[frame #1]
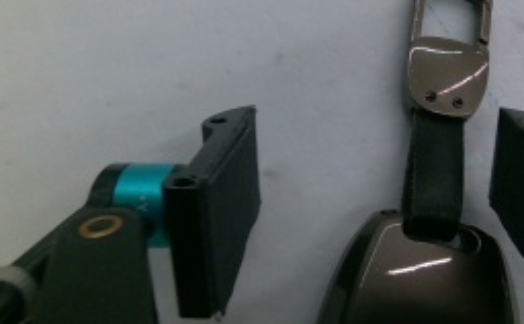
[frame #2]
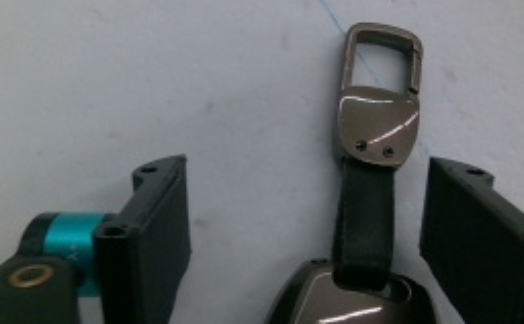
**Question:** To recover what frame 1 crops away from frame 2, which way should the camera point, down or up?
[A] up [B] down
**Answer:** A

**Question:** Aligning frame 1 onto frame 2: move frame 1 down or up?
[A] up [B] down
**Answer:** B

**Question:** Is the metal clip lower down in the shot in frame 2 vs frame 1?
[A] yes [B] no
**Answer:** A

